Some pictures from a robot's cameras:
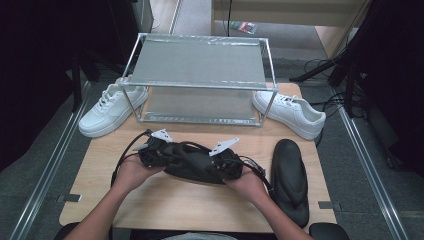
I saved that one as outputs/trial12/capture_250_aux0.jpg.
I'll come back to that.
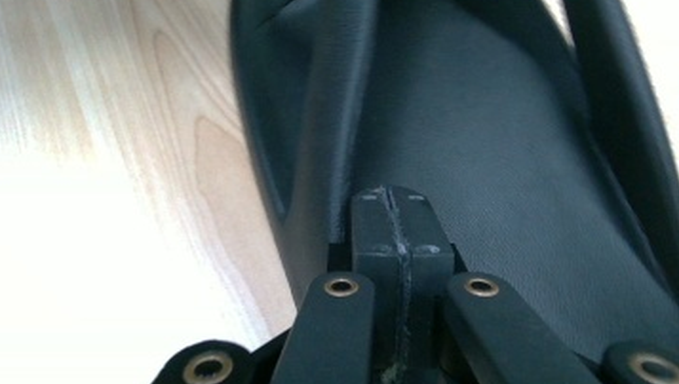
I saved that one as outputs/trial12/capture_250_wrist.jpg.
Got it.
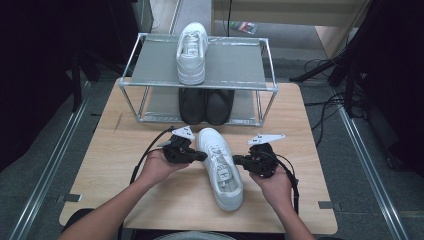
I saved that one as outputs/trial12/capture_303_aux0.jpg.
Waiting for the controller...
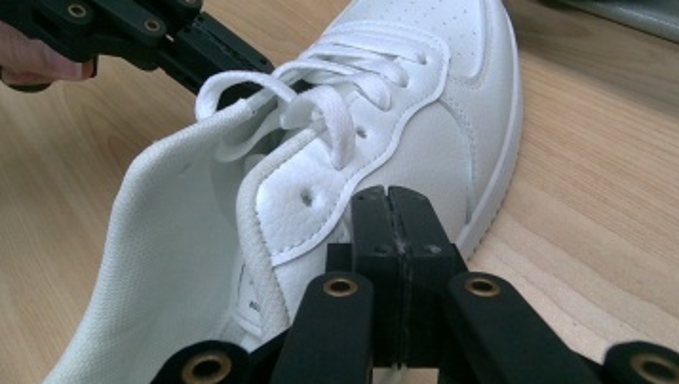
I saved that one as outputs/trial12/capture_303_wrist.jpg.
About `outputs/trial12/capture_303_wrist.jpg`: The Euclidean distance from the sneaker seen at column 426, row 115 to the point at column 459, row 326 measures 101mm.
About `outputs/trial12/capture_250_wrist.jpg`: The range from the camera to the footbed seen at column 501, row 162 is 150mm.
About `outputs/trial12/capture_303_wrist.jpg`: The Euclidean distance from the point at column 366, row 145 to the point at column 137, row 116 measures 222mm.
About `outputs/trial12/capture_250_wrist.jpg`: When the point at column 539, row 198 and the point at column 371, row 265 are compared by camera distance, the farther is the point at column 539, row 198.
